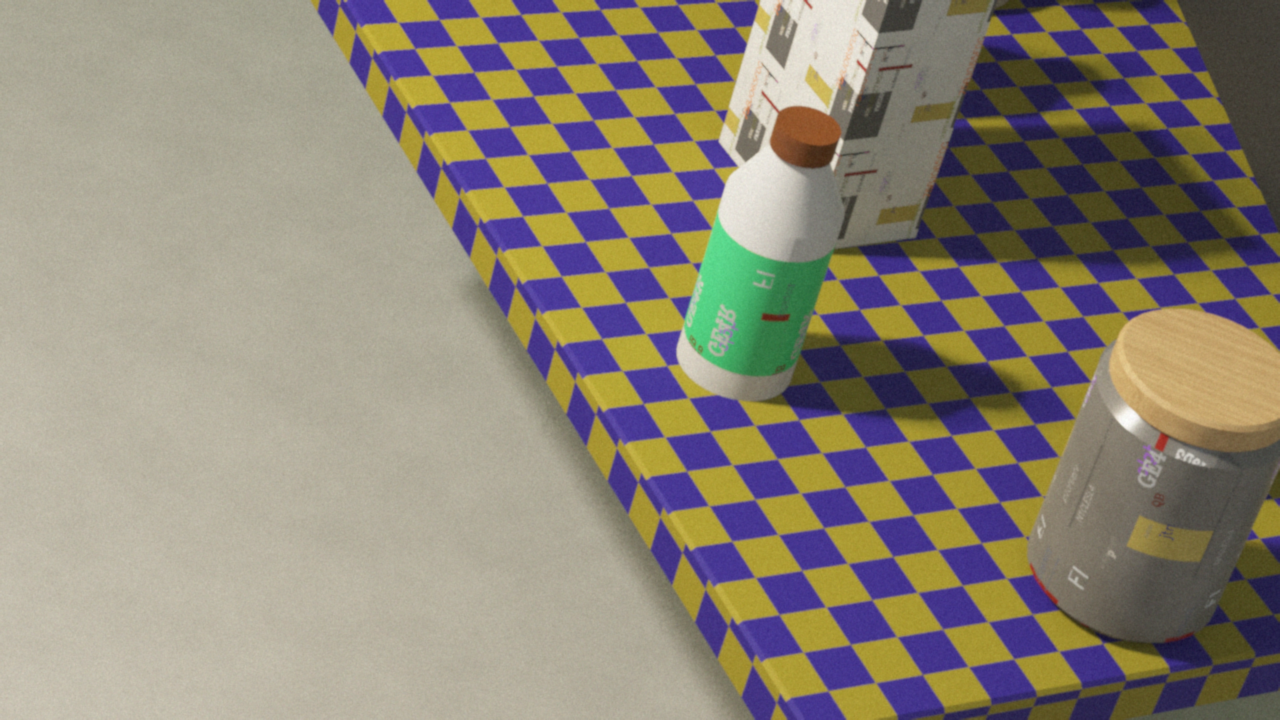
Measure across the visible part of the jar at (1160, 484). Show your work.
Real size ≈ 14.9 cm
Edges: (1101, 633), (1227, 319)
Size in pixels = √((1227 - 1101)² + (633 - 319)²) = 338 px
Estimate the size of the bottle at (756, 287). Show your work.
Real size ≈ 14.5 cm
Edges: (722, 395), (814, 108)
Size in pixels = √((814 - 722)² + (395 - 108)²) = 301 px
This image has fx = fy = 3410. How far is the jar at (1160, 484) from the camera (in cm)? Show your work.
Distance = focal length · real size / size in pixels = 3410 · 14.9 / 338 = 150.3 cm
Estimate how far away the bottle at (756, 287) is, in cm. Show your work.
Distance = focal length · real size / size in pixels = 3410 · 14.5 / 301 = 164.3 cm
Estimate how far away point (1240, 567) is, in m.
1.573
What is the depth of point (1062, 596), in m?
1.509
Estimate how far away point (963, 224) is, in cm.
174.1
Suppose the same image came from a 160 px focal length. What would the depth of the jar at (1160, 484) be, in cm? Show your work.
Distance = focal length · real size / size in pixels = 160 · 14.9 / 338 = 7.1 cm
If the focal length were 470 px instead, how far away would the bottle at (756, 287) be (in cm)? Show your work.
Distance = focal length · real size / size in pixels = 470 · 14.5 / 301 = 22.6 cm
